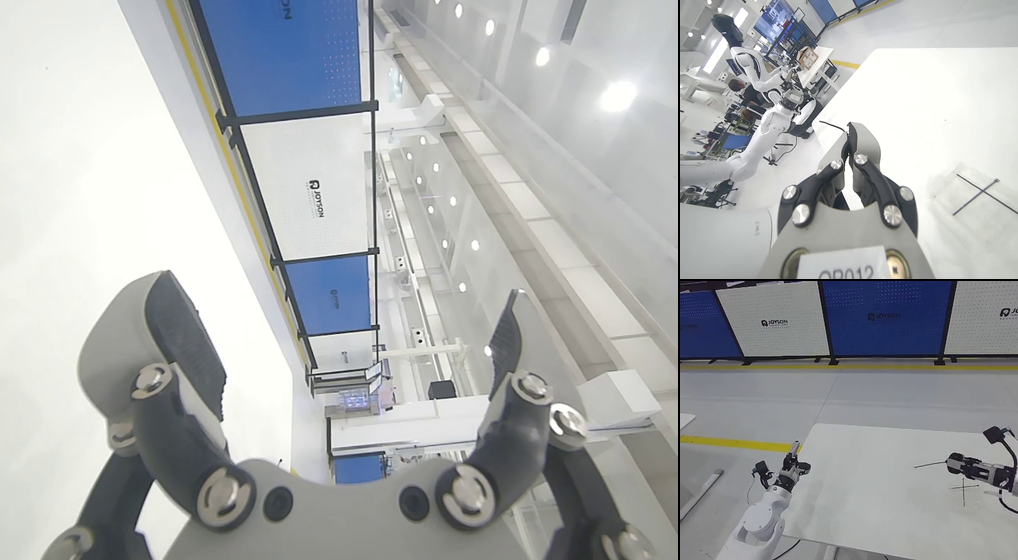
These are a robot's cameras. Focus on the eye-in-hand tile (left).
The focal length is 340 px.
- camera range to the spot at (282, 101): 2.1 metres
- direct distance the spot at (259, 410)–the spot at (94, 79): 0.6 metres
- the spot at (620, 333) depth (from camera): 3.2 metres
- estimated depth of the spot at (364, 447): 4.0 metres
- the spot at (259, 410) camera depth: 0.7 metres
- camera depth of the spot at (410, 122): 5.4 metres
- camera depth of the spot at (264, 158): 2.4 metres
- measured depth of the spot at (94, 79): 0.3 metres
